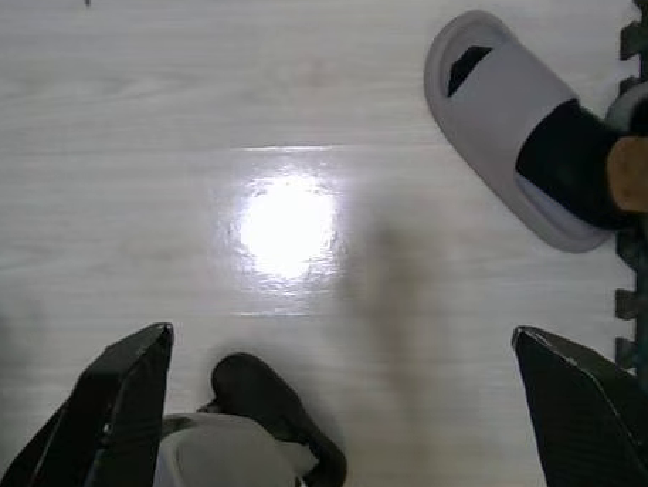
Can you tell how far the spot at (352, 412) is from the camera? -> About 61cm
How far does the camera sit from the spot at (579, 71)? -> About 60cm
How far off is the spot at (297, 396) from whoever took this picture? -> About 59cm
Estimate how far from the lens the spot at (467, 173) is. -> About 61cm
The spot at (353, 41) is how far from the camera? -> About 61cm
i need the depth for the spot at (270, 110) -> About 61cm
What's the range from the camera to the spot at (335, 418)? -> About 61cm
